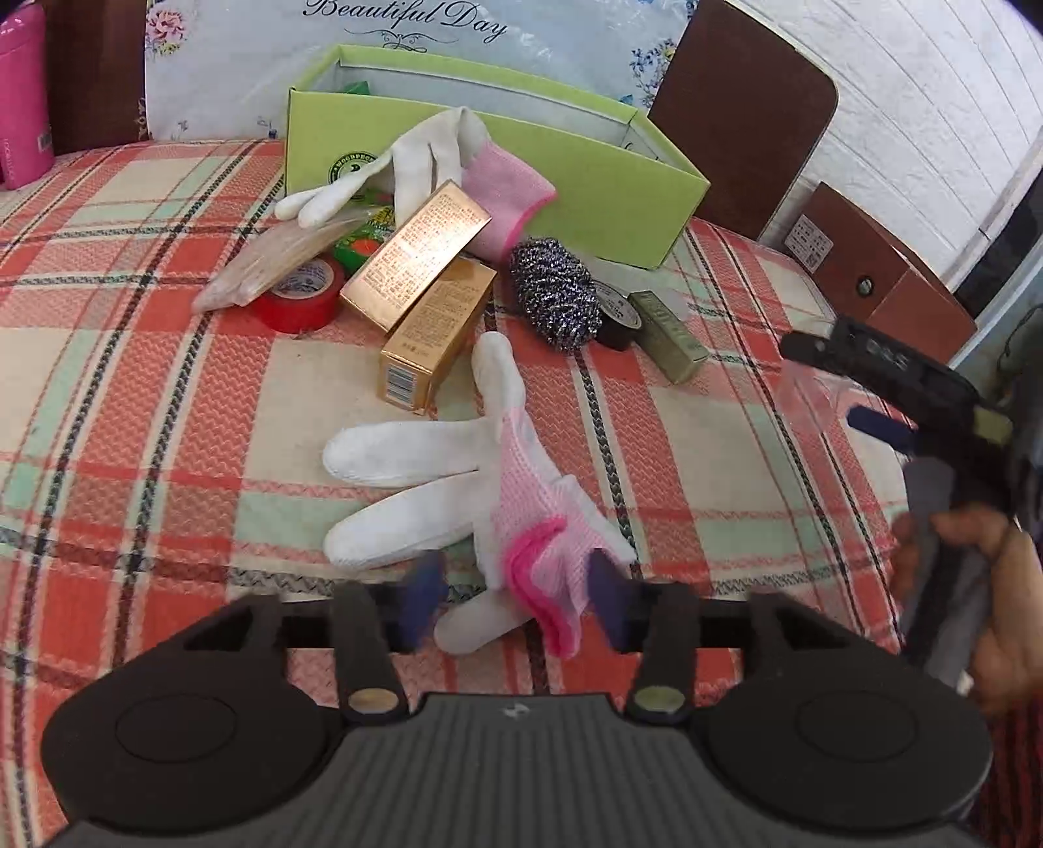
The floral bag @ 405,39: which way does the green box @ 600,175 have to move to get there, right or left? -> left
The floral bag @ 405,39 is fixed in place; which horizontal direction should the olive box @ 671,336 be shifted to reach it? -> left
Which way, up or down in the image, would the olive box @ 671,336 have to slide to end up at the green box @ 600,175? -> up
